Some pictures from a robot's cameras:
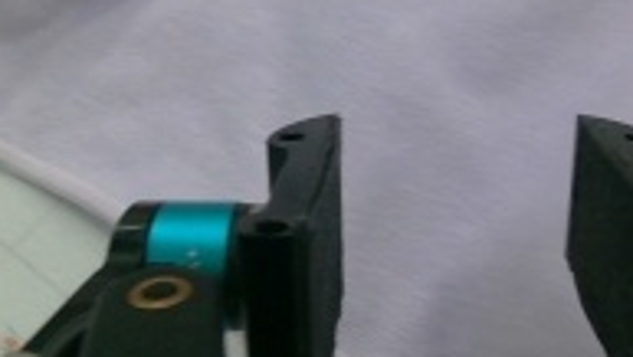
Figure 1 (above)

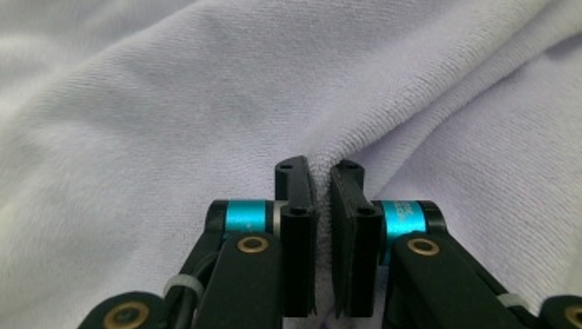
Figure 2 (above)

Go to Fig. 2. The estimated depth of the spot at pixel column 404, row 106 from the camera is 0.107 m.
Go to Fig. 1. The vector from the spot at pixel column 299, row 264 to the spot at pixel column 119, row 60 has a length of 0.185 m.
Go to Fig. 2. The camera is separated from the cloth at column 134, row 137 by 0.153 m.
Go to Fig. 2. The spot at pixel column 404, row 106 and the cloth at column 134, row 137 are 0.110 m apart.
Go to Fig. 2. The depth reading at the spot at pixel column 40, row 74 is 0.182 m.
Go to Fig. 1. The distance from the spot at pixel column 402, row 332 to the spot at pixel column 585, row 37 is 0.114 m.
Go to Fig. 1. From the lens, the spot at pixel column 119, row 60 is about 0.243 m away.
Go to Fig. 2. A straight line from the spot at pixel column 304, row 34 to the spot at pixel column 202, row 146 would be 0.060 m long.
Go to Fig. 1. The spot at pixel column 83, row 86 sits 0.239 m from the camera.
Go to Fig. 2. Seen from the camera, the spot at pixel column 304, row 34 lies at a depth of 0.135 m.
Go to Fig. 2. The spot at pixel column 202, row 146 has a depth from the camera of 0.150 m.
